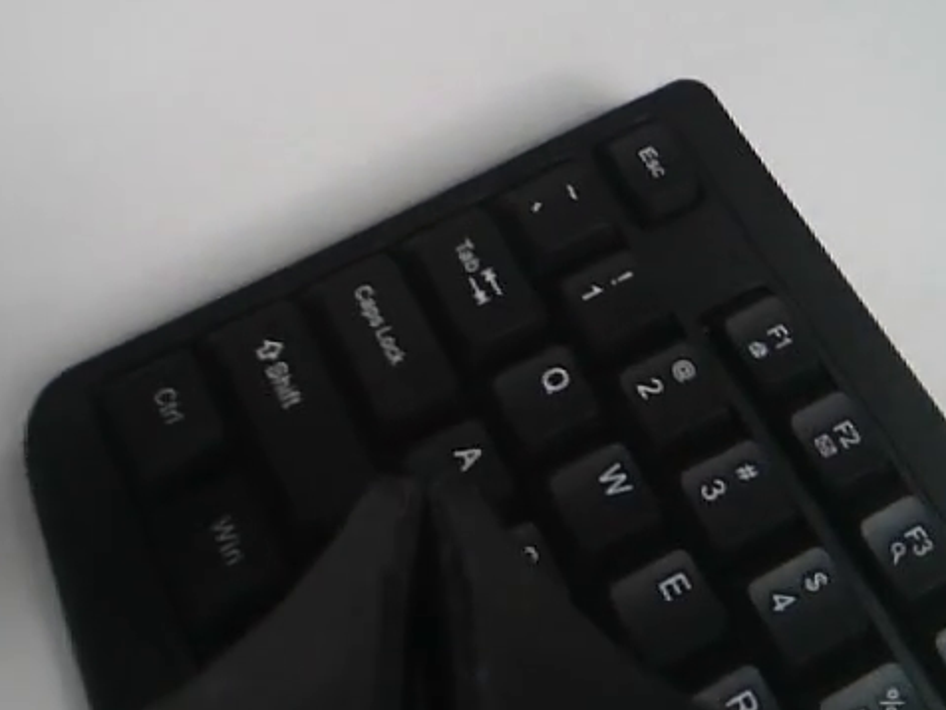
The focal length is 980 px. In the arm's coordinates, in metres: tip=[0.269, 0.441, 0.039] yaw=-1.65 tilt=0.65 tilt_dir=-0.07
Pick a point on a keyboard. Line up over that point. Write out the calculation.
Keyboard: pixel (607, 331)
Going straight down, the gripper lands at: (412, 603)
Gap right in the image ≈ 0.032 m
Gap up in the image ≈ 0.045 m
Image right, in the arm's axes = (cos(yaw), sin(yaw)) = (cos(-1.65), sin(-1.65)) = (-0.079, -0.997)
Image up, in the arm's axes = (-sin(yaw), cos(yaw)) = (0.997, -0.079)
Move = gap right × image right + gap up × image up = 0.032 × (-0.079, -0.997) + 0.045 × (0.997, -0.079) = (0.042, -0.035) m
New position = tip + move = (0.269, 0.441) + (0.042, -0.035) = (0.311, 0.406) m
Distance to move = √(0.042² + (-0.035)²) = 0.055 m
Already lined up (within 0.02 m)? 0.055 ≥ 0.02, so no
